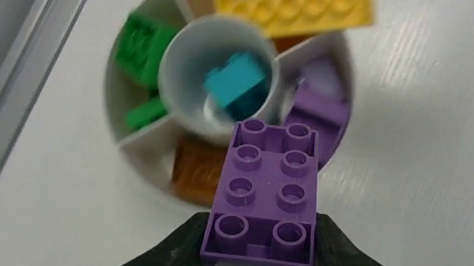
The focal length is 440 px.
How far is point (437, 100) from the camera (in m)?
0.332
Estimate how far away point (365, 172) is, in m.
0.332
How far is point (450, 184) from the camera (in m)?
0.326
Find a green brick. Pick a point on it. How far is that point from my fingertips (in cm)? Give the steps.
Where the fingertips would meet: at (260, 224), depth ≈ 14.9 cm
Green brick: at (147, 37), depth ≈ 24.3 cm
Ahead = object depth − fingertip depth = 24.3 − 14.9 = 9.4 cm
Right of the fingertips ≈ -6.7 cm
Down from the fingertips ≈ -9.5 cm
Total distance = √(ahead² + right² + down²) = √(9.4² + (-6.7)² + (-9.5)²) = 14.9 cm
